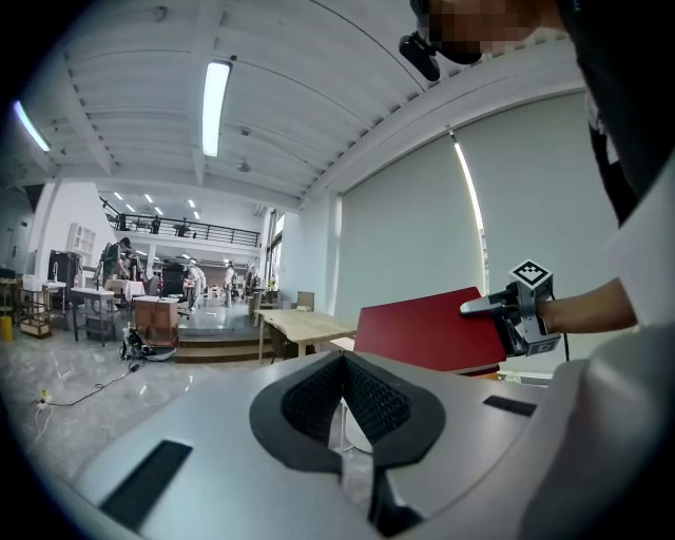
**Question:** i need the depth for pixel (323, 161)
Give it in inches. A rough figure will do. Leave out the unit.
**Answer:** 82

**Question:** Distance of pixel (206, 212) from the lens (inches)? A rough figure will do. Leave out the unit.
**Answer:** 146

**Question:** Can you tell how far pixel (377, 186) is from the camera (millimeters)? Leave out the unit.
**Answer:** 1834

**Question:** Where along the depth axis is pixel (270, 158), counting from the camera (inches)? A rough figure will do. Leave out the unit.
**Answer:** 77

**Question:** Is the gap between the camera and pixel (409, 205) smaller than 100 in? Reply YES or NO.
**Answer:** YES.

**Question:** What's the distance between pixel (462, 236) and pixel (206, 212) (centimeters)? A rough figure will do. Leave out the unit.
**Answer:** 571

